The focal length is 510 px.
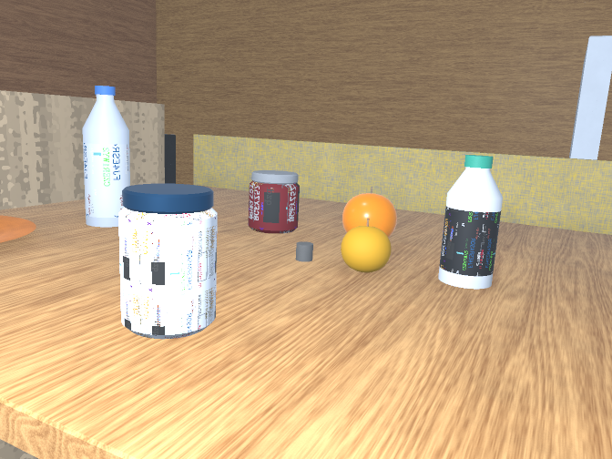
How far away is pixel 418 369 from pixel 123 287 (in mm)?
238

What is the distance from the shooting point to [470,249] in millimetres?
570

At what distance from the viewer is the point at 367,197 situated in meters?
0.752

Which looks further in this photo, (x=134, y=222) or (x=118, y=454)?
(x=134, y=222)

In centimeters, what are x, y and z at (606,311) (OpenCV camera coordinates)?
(31.0, 8.4, 52.8)

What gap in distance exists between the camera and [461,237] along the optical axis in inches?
22.52

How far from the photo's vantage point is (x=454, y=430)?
302mm

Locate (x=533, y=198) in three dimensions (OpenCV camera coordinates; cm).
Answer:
(44.7, -6.0, 100.4)

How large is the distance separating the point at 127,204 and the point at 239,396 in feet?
0.559

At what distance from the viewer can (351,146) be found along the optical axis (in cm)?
115.7

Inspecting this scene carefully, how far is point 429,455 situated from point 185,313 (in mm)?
211

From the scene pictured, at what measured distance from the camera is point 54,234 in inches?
28.83

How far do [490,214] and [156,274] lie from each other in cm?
36.7

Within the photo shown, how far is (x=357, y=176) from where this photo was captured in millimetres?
1162

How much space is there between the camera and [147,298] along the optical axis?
1.283 ft

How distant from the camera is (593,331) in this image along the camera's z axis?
0.468 meters

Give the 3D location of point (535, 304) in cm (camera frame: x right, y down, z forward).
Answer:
(24.0, 7.9, 53.6)

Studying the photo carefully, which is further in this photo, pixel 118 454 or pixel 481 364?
pixel 481 364

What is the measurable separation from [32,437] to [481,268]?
460 mm

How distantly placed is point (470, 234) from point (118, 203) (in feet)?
1.759
